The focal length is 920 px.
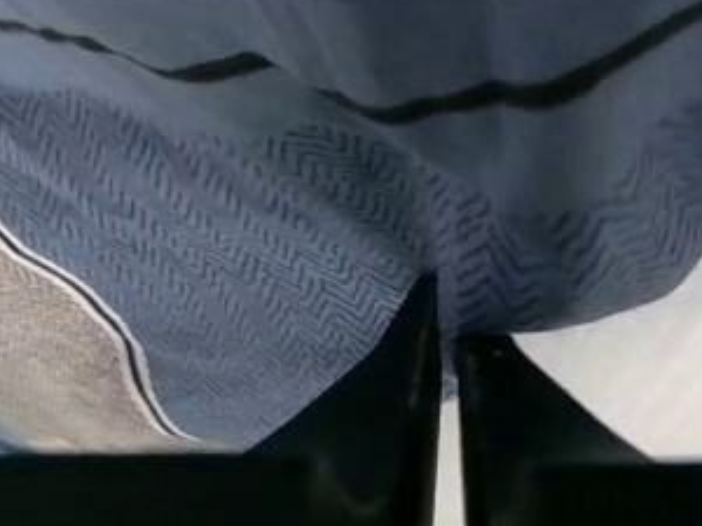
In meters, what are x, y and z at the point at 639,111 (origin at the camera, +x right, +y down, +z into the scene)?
(0.032, -0.017, 0.097)

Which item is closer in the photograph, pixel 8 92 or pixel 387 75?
pixel 387 75

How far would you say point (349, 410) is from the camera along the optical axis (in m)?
0.092

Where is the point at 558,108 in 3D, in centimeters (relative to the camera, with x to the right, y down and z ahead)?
(2.4, -1.8, 10.1)

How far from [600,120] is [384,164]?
0.034 metres

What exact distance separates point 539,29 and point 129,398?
0.574 feet

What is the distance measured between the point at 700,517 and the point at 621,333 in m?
0.103

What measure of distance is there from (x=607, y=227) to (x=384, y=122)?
3.1cm

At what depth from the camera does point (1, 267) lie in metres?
0.207

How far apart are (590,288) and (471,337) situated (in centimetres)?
1.8

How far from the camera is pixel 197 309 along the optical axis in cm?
18.0

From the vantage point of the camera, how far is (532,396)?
9.3cm

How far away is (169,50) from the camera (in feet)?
0.409

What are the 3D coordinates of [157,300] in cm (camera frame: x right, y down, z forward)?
(-3.8, 0.7, 18.6)

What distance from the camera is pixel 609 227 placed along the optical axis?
110mm

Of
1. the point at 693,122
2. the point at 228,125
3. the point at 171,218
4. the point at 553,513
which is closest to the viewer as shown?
the point at 553,513

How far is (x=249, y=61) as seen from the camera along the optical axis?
0.397 ft

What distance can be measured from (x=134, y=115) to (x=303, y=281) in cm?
3.8

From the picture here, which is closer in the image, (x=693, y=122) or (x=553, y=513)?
(x=553, y=513)

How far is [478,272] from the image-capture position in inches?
4.90

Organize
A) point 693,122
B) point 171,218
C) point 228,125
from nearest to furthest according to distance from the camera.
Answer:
point 693,122 < point 228,125 < point 171,218

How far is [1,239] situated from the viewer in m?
0.195
